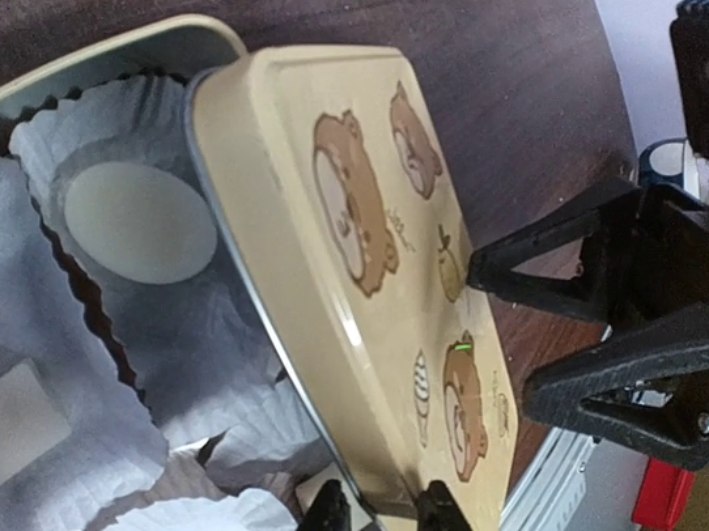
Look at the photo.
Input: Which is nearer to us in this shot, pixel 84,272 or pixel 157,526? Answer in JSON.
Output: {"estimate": "pixel 84,272"}
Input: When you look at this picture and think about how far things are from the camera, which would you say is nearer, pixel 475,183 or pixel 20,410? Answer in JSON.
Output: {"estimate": "pixel 20,410"}
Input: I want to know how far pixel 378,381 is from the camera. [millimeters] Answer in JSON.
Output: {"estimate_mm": 79}
